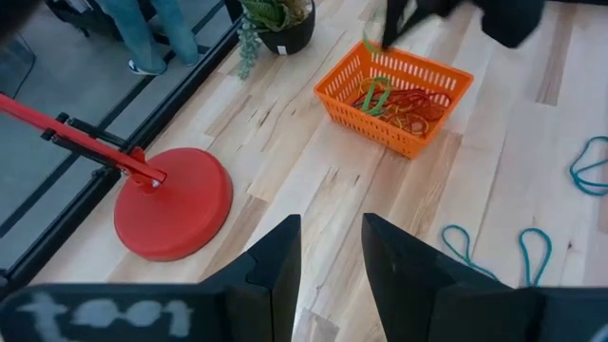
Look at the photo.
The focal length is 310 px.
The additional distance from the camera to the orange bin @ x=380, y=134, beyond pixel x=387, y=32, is 0.061 metres.
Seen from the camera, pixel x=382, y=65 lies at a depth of 0.412 metres.
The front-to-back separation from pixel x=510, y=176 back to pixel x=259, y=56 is 0.186 metres.
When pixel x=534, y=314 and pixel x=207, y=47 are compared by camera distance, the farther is pixel x=207, y=47.
